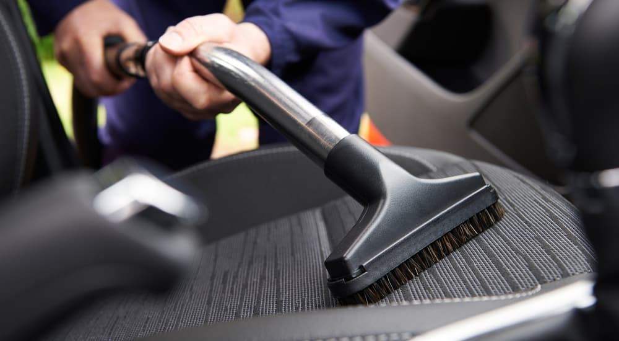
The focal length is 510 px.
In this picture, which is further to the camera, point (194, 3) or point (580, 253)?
point (194, 3)

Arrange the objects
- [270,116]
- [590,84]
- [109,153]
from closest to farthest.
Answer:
[590,84] < [270,116] < [109,153]

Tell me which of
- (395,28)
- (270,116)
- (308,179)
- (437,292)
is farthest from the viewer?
(395,28)

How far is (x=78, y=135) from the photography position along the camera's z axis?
36.7 inches

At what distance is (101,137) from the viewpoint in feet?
3.66

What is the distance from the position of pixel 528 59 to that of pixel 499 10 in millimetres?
794

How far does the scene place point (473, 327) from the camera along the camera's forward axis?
0.86 feet

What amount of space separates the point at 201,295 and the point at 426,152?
314 mm

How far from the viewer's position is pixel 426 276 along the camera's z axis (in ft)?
1.24

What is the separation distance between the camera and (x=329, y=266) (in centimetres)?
38

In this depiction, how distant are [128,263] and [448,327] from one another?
6.4 inches

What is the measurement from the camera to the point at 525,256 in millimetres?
366

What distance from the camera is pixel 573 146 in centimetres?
27

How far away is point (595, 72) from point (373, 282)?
0.20 meters

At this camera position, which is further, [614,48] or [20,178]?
[20,178]

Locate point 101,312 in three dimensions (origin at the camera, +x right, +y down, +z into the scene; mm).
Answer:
(-195, 133, 482)

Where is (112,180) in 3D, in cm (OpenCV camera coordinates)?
(-9, 0, 22)

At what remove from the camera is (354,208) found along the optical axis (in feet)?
1.86

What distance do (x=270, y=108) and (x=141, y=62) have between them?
0.84ft

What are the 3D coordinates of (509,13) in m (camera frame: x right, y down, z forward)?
(0.43, -0.33, 1.10)

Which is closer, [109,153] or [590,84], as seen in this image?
[590,84]

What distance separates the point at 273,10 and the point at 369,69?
0.77 metres

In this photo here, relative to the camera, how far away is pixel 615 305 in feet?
0.82
